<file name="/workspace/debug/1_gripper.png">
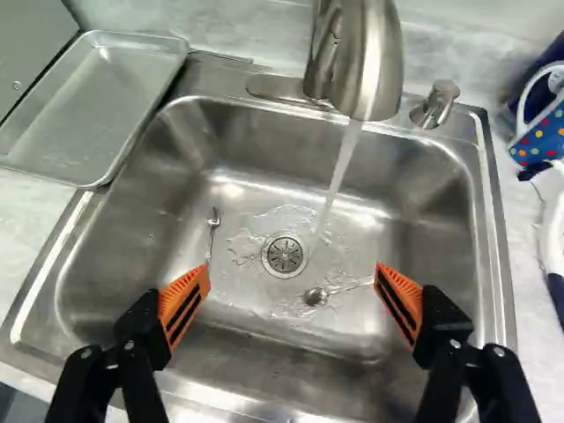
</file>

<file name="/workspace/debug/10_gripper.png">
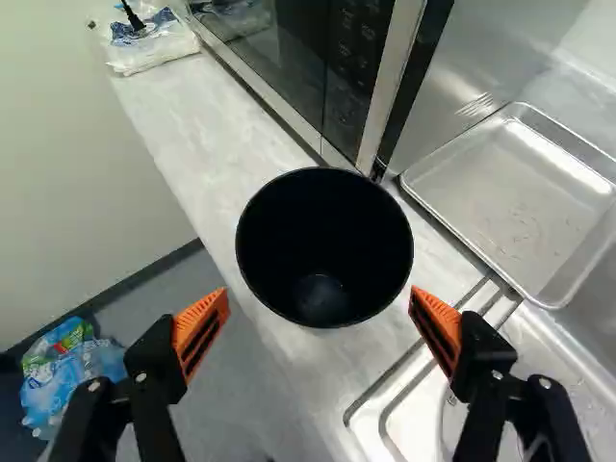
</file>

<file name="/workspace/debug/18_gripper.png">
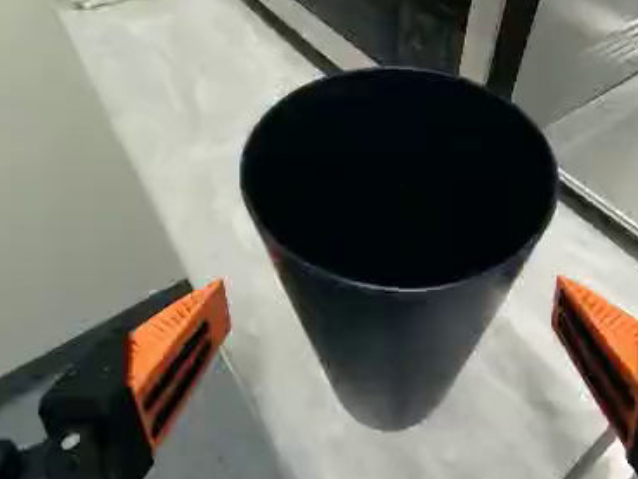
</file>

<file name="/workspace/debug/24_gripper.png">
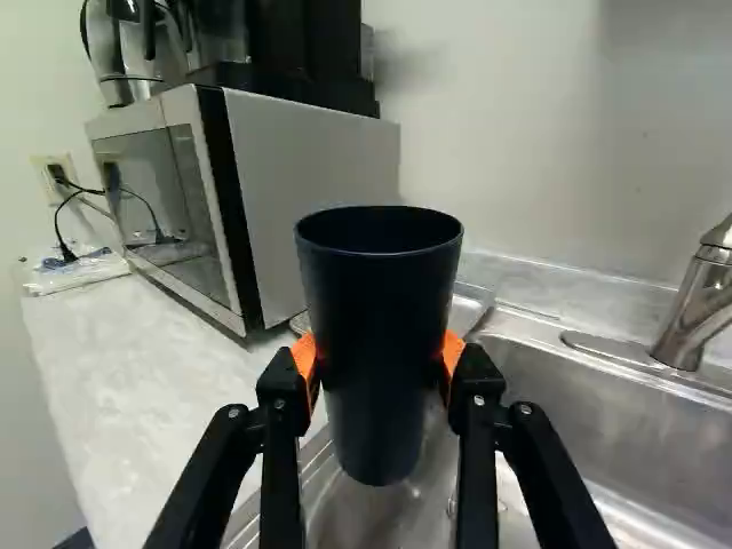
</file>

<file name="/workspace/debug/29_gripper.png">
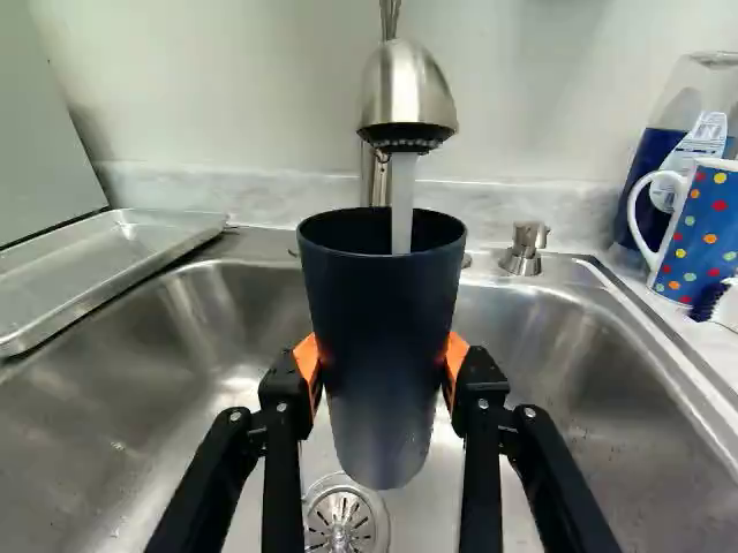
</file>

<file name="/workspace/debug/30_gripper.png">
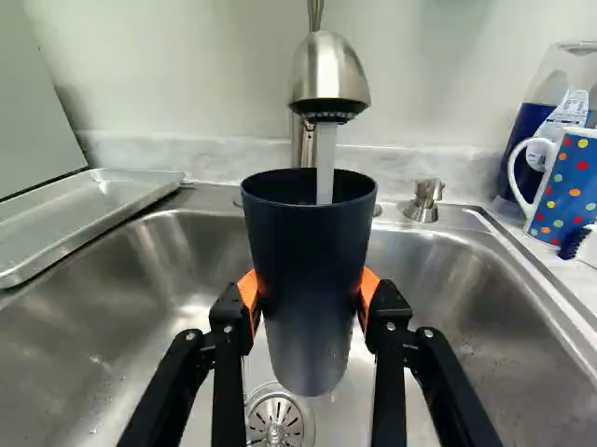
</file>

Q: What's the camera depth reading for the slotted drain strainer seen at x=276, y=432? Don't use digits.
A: thirty centimetres
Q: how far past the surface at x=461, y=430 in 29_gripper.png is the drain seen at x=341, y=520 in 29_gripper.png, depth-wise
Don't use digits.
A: eighteen centimetres
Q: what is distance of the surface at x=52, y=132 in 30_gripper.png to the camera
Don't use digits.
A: forty centimetres
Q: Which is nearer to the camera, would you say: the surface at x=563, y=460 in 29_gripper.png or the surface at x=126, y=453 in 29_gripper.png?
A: the surface at x=563, y=460 in 29_gripper.png
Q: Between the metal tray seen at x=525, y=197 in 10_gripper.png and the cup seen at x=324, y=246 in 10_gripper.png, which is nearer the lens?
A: the cup
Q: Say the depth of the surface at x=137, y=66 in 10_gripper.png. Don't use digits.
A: forty-four centimetres
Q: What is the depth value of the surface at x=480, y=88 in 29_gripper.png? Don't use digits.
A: thirty-six centimetres
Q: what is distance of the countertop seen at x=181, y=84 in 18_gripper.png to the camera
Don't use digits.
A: forty-four centimetres
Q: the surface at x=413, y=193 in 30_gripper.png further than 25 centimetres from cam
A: yes
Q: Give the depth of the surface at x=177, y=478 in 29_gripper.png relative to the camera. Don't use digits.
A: thirty-three centimetres
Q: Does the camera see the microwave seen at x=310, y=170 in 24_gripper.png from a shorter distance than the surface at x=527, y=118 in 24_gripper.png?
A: yes
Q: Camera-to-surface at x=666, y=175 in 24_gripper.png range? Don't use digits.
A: thirty-eight centimetres
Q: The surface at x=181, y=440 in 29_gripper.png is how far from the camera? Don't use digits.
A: thirty-six centimetres
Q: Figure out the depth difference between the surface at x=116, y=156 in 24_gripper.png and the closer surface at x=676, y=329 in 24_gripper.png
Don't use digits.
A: twelve centimetres
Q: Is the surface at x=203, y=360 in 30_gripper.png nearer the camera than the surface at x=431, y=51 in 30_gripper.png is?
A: yes
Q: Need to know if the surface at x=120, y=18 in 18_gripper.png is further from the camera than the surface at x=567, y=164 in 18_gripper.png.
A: yes
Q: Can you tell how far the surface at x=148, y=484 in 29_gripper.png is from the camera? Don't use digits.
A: thirty-two centimetres
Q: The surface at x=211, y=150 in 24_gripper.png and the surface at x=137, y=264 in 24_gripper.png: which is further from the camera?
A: the surface at x=137, y=264 in 24_gripper.png
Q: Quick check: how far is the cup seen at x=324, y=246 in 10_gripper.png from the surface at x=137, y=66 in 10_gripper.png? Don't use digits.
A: fifty-five centimetres
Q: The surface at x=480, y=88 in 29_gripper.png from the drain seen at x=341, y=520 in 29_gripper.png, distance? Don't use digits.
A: fifty-six centimetres
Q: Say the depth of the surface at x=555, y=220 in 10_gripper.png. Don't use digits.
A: thirty-two centimetres
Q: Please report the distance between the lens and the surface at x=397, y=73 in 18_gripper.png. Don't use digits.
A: fourteen centimetres
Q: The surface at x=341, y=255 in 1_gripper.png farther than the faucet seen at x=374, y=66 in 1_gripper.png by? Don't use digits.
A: thirty-seven centimetres
